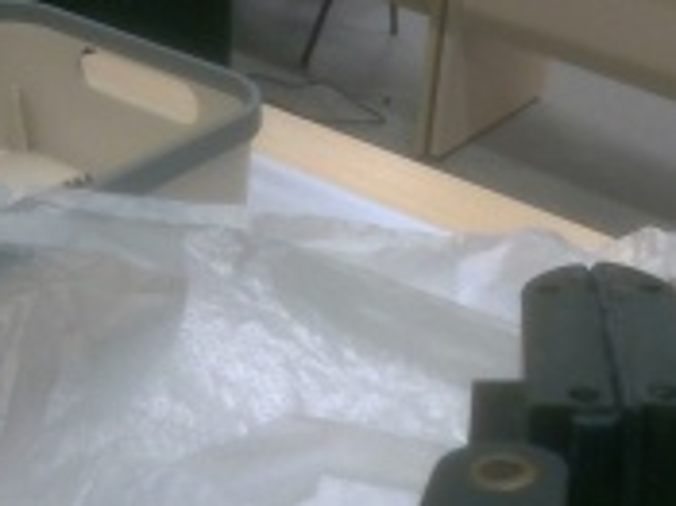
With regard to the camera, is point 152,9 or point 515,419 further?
point 152,9

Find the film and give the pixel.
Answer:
(179, 376)

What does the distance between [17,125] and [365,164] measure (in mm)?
208

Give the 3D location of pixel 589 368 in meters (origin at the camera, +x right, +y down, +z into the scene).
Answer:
(0.026, 0.012, 0.084)

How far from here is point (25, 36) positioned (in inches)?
20.00

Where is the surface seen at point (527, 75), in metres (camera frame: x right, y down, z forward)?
(0.510, -0.480, 2.229)

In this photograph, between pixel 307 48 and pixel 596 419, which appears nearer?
pixel 596 419

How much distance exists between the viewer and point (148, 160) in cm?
36.9

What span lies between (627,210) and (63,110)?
1632 millimetres

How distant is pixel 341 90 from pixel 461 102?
414 mm

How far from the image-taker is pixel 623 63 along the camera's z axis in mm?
1624

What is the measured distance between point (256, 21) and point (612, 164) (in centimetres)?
118.4

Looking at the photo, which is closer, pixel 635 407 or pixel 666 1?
pixel 635 407

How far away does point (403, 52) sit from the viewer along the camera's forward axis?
2.546m

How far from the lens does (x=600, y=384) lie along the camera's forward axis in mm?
81

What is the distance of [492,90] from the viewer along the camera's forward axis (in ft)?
6.900

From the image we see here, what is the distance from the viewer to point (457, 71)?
1.910 meters

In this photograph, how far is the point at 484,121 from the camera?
7.050ft
